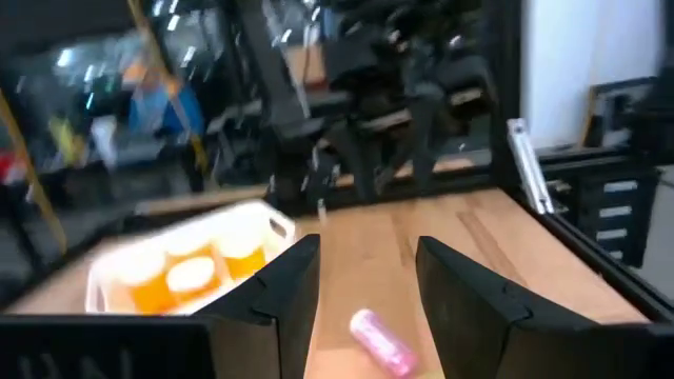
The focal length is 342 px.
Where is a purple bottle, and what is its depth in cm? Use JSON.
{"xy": [380, 339], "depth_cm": 28.4}
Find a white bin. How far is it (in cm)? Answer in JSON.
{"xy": [189, 268], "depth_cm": 34.0}
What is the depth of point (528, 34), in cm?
46.2
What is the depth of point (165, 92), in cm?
227.1
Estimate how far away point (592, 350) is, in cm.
4.2
